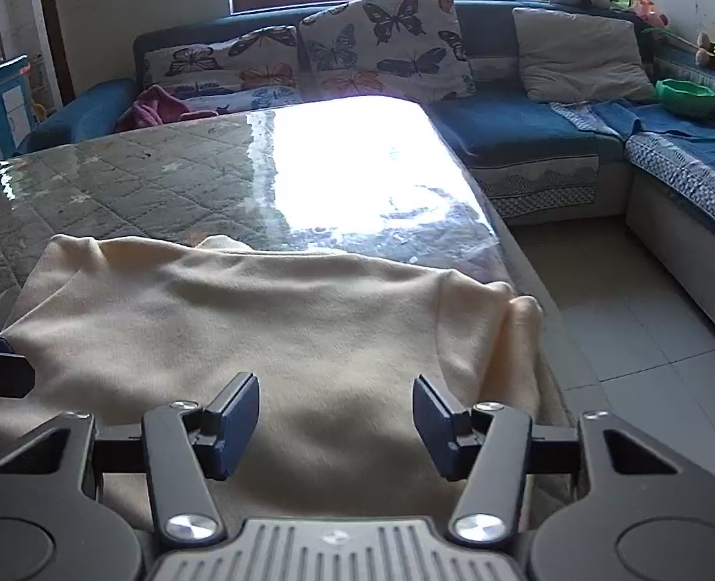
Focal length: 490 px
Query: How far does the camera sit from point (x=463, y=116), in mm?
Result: 1517mm
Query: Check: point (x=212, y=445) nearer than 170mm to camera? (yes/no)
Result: Yes
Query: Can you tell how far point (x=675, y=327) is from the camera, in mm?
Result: 1111mm
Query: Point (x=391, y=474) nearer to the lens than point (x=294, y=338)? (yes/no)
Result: Yes
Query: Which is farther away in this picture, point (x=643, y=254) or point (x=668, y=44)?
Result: Point (x=668, y=44)
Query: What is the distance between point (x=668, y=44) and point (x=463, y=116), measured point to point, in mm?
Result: 1161mm
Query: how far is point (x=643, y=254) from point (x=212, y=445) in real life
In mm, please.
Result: 1599mm
